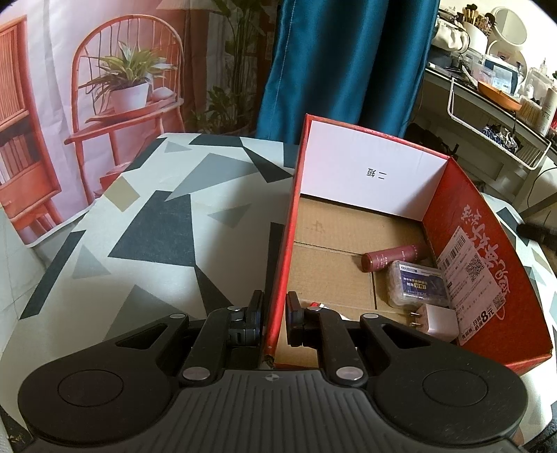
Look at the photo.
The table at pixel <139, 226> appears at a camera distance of 28.8 cm.
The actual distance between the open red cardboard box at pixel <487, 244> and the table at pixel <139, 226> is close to 38.0 cm.
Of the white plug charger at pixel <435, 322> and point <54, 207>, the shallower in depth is the white plug charger at pixel <435, 322>.
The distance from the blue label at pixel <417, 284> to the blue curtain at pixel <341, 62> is 37.2 cm.
